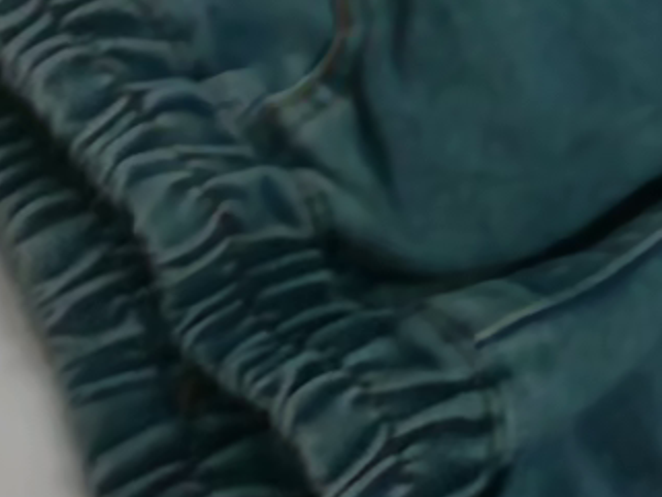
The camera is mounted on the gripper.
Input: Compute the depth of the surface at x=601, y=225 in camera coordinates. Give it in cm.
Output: 33.2cm
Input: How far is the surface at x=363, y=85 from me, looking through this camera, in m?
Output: 0.316m
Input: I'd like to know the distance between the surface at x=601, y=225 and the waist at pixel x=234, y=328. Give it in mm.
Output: 125mm
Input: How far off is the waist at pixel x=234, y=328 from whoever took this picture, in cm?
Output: 24.9cm
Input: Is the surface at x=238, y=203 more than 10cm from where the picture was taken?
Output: yes
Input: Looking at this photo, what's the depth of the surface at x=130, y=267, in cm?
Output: 25.7cm
